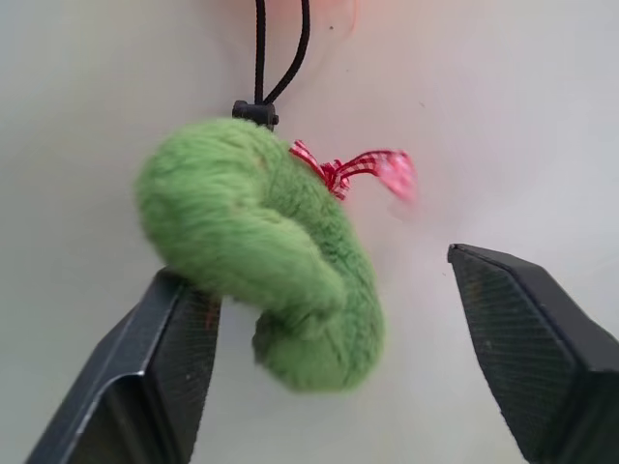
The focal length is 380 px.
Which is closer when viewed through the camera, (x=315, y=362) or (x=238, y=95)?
(x=315, y=362)

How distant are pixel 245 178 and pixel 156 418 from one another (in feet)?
0.14

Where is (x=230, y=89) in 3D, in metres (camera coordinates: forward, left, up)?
(0.124, 0.025, 0.046)

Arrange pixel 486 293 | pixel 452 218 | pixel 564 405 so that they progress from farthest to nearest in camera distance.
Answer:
pixel 452 218
pixel 486 293
pixel 564 405

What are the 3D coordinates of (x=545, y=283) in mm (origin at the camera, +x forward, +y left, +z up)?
(72, -45, -10)

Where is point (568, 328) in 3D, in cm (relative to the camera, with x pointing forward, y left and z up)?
(6.3, -4.3, -1.6)

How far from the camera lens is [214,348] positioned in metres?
0.09

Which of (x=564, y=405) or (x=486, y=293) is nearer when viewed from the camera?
(x=564, y=405)

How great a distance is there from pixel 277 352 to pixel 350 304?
0.070 feet

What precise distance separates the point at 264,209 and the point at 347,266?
31mm

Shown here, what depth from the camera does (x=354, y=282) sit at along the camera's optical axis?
9.3 centimetres

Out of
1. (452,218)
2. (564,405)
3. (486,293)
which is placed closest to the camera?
(564,405)

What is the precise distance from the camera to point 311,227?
9.4 centimetres

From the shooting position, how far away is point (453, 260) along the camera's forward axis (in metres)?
0.10

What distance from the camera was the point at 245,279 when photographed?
0.215ft

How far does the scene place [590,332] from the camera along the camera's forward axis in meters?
0.06

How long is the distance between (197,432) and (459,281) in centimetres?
7.1

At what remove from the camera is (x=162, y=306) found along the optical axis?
6.9 centimetres

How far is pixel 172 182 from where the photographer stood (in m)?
0.07

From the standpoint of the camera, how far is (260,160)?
0.08 m

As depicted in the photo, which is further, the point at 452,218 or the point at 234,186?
the point at 452,218

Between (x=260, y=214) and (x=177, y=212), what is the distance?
0.047ft

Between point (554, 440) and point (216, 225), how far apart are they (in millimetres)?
68
